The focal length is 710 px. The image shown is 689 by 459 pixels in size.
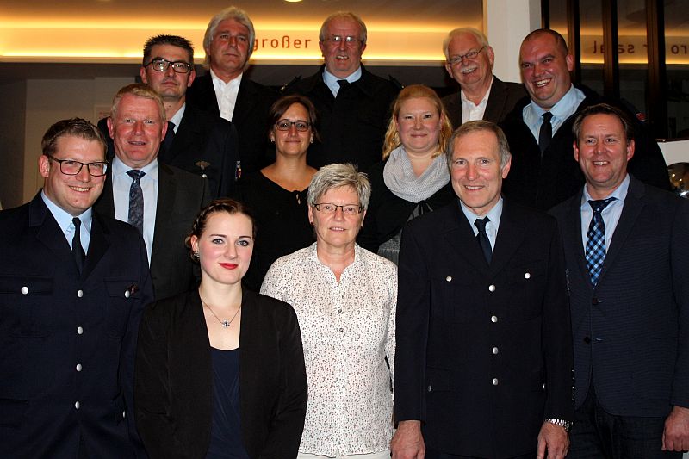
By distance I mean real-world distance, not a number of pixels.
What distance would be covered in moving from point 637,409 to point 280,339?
1456 mm

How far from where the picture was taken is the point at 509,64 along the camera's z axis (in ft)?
19.7

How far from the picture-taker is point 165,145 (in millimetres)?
3848

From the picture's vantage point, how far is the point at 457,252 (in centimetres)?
279

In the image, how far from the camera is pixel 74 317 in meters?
2.59

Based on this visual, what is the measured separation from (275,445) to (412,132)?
5.88ft

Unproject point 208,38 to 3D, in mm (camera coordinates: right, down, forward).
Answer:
(-875, -1233, 4598)

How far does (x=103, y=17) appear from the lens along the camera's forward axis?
9547mm

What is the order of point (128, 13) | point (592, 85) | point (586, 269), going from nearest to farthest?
point (586, 269) → point (592, 85) → point (128, 13)

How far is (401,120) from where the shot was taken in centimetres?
372

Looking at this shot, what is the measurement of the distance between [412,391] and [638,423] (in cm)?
95

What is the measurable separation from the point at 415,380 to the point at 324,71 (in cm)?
250

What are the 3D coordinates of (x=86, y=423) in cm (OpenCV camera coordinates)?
(-93, 70, 258)

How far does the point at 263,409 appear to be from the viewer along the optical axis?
102 inches

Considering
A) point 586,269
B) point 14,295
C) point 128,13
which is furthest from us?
point 128,13

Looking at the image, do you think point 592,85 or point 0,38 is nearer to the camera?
point 592,85

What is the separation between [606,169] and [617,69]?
273 cm

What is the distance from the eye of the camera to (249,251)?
2764 mm

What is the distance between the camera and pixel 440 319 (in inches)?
108

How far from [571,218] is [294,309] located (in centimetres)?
130

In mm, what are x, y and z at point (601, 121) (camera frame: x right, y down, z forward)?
(1148, -481, 3184)

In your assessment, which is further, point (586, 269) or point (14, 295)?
point (586, 269)
